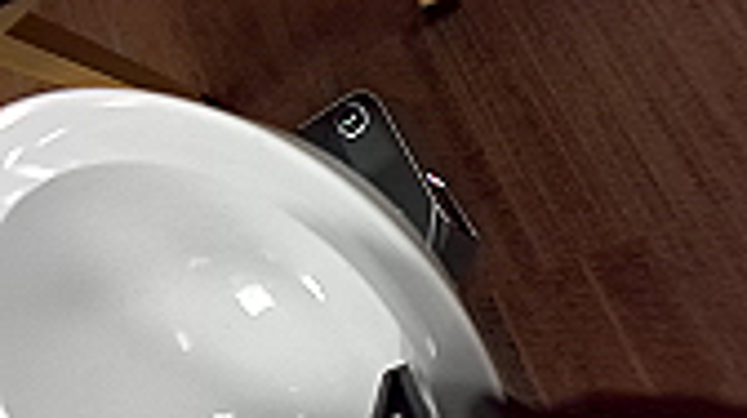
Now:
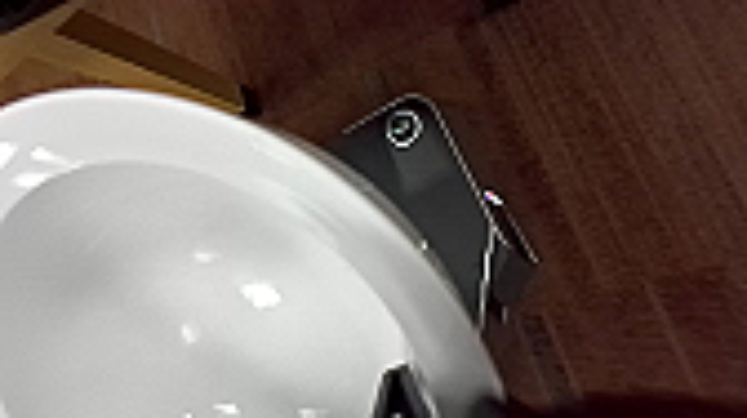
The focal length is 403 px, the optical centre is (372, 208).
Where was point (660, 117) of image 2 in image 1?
[583, 109]
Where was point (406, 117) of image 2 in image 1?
[353, 109]
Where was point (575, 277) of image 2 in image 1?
[520, 258]
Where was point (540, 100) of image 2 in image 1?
[480, 98]
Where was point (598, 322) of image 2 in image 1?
[542, 298]
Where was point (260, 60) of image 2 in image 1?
[220, 70]
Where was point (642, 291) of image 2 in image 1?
[578, 266]
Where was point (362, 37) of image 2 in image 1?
[317, 47]
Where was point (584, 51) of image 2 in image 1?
[516, 53]
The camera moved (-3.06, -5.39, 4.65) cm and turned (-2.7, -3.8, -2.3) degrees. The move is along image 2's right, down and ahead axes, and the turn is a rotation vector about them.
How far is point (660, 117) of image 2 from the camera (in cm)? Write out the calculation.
In image 1: (583, 109)
Lens distortion: small
Without the rotation = (583, 109) rotated by (2.7, 3.8, 2.3) degrees = (626, 94)
Parallax in x = 626 - 660 = -34 px
Pixels from centre = 626 - 372 = 254 px
Depth = (focal length × move right - pixels from centre × move ahead) / parallax = (403 × (-3.06) - 254 × 4.65) / (-34) = (-1233.18 - 1181.1) / (-34) = -2414.28 / (-34) = 71.0 cm
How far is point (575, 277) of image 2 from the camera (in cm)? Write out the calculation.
In image 1: (520, 258)
Lens distortion: small
Without the rotation = (520, 258) rotated by (2.7, 3.8, 2.3) degrees = (548, 246)
Parallax in y = 246 - 277 = -31 px
Pixels from centre = 246 - 208 = 38 px
Depth = (focal length × move down - pixels from centre × move ahead) / parallax = (403 × (-5.39) - 38 × 4.65) / (-31) = (-2172.17 - 176.7) / (-31) = -2348.87 / (-31) = 75.8 cm
